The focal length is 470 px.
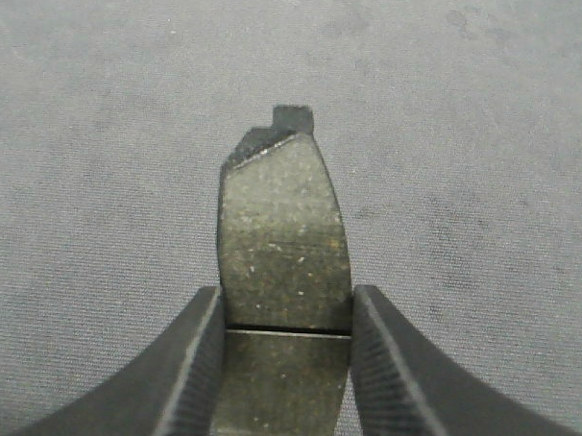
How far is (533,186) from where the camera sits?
36.0 cm

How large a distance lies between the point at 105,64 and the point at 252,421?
38.5cm

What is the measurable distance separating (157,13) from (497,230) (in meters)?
0.368

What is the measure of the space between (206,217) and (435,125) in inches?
7.94

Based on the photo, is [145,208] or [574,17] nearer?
[145,208]

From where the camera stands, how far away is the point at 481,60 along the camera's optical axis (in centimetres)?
43.2

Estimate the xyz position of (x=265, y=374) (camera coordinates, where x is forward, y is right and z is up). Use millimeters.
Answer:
(127, -7, -41)

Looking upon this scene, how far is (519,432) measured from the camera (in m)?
0.062

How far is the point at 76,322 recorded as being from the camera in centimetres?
30.6

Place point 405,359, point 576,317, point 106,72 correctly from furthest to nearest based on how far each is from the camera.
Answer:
point 106,72 → point 576,317 → point 405,359

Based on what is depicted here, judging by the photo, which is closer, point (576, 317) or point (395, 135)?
point (576, 317)

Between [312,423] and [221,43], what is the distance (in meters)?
0.386

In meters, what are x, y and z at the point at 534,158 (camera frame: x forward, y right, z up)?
(0.374, 0.190, 0.046)

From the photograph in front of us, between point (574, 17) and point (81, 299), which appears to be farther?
point (574, 17)

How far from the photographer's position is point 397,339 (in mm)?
90

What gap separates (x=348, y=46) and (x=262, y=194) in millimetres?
361

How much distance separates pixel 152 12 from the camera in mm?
462

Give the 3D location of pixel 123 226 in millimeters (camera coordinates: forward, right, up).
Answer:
(340, -120, -6)

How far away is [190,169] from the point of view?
36.6 centimetres

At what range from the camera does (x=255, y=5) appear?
0.470m

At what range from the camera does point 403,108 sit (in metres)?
0.401

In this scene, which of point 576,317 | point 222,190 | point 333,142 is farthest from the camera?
point 333,142
